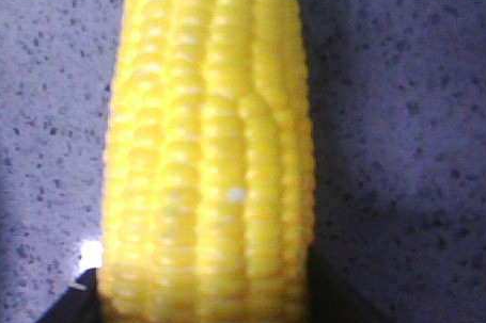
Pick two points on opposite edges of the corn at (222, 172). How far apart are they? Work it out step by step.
Physical size ≈ 4.2 cm
Edges: (105, 172), (313, 172)
Size in pixels = 313 − 105 = 208 px
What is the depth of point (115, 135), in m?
0.10
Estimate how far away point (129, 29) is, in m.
0.11
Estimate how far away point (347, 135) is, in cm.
13.7
